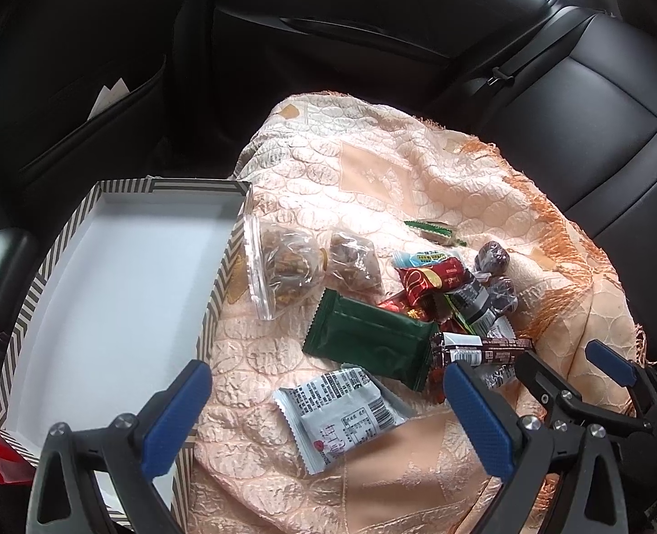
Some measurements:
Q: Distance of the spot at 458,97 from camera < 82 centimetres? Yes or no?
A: yes
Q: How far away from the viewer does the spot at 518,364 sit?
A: 13.3 centimetres
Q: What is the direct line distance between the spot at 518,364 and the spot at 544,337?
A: 12.1 centimetres
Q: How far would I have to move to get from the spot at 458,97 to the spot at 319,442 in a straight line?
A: 74.6 centimetres
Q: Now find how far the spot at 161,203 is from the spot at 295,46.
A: 51.0 centimetres
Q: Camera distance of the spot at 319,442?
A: 15.3 centimetres
